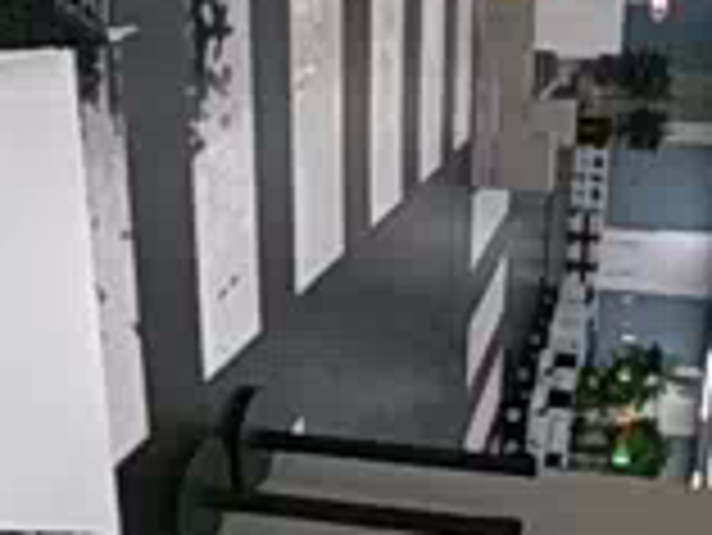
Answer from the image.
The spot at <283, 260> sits 3.251 m from the camera.
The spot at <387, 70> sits 4.319 m from the camera.
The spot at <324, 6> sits 3.406 m from the camera.
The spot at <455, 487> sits 3.112 m from the camera.
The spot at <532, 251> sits 11.528 m from the camera.
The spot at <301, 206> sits 3.369 m from the camera.
